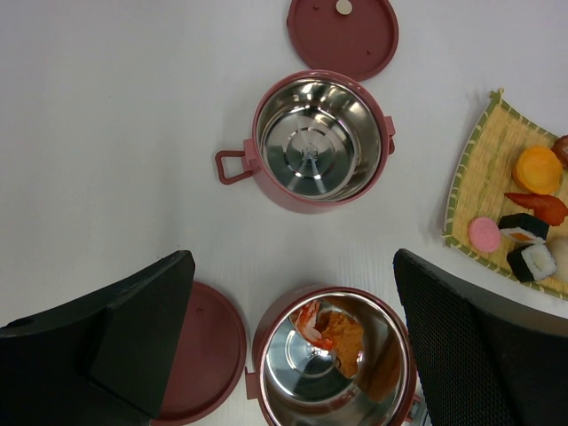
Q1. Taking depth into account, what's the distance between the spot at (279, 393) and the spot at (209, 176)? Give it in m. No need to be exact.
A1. It's about 0.24 m.

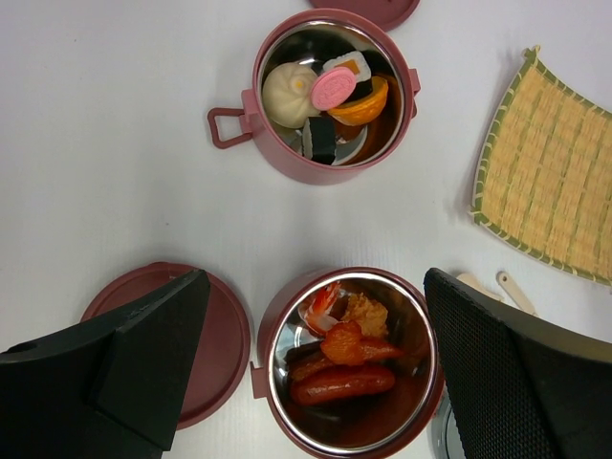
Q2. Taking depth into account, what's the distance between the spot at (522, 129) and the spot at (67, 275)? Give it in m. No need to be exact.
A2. It's about 0.50 m.

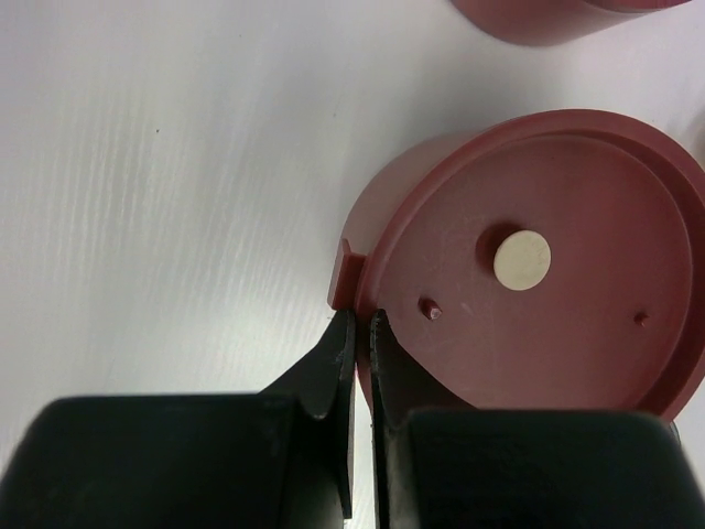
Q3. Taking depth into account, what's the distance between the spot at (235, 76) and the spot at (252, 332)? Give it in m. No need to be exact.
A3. It's about 0.13 m.

